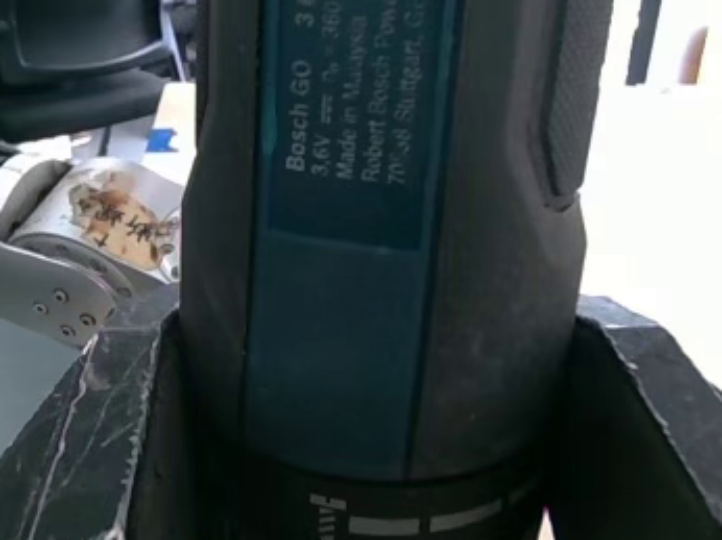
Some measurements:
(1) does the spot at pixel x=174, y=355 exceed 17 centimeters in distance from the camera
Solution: no
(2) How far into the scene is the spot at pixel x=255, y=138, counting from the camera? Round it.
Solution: 7 centimeters
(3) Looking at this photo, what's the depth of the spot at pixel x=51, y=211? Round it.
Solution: 25 centimeters
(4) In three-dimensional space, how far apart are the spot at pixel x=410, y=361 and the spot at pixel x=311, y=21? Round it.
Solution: 3 centimeters
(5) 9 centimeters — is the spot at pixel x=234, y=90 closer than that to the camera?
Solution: yes
